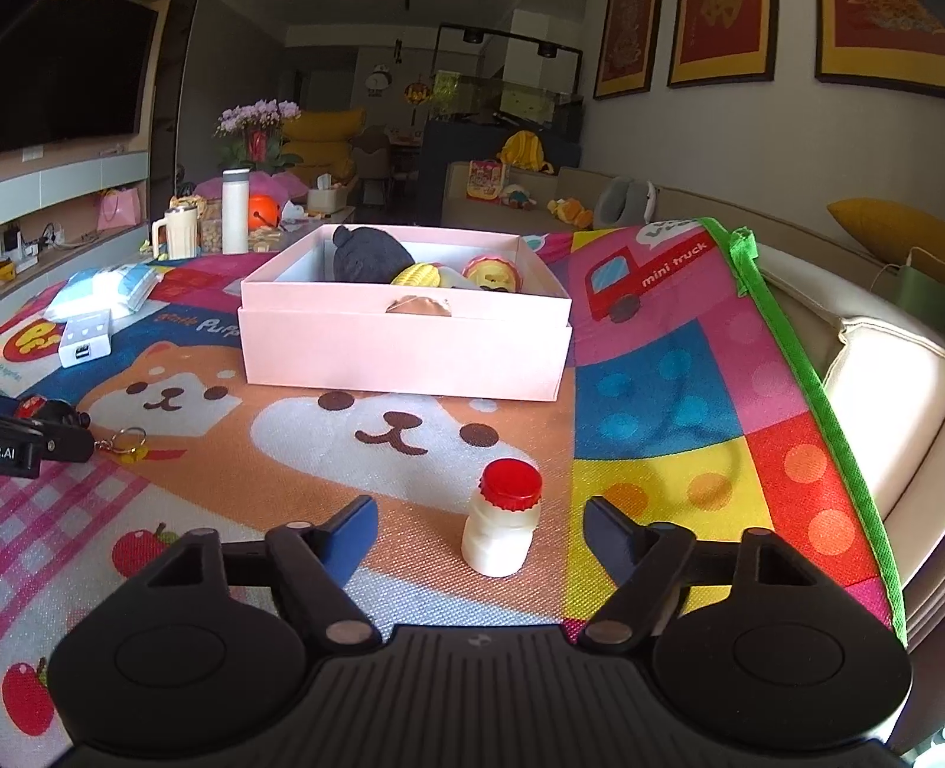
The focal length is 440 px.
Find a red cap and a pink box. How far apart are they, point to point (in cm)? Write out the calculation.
Red cap: at (510, 484), depth ~ 14.6 cm
Pink box: at (306, 329), depth ~ 24.1 cm
Gap in the image plane ~ 13.0 cm
Depth gap = 24.1 - 14.6 = 9.5 cm
Distance = sqrt(gap in the image plane**2 + depth gap**2) = sqrt(13.0**2 + 9.5**2) = 16.1 cm
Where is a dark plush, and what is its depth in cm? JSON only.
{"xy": [369, 254], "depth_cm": 33.5}
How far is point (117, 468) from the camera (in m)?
0.169
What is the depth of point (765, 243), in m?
0.892
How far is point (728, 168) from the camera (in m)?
1.250
